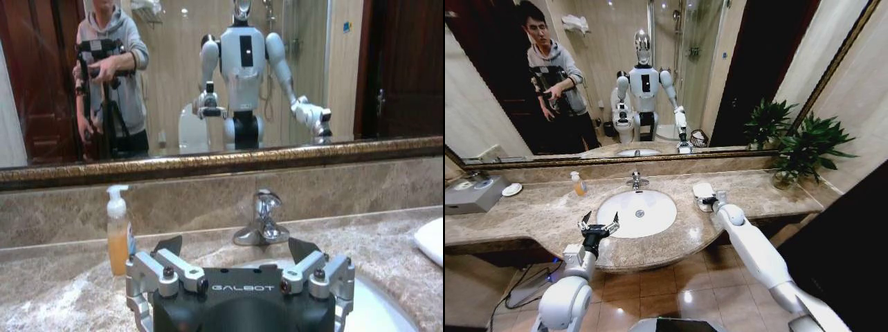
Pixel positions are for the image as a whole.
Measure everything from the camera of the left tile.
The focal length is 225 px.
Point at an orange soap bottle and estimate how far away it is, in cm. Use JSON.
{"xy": [118, 232], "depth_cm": 39.3}
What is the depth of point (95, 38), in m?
0.925
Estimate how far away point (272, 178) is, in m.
0.535
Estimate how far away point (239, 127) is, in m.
0.772
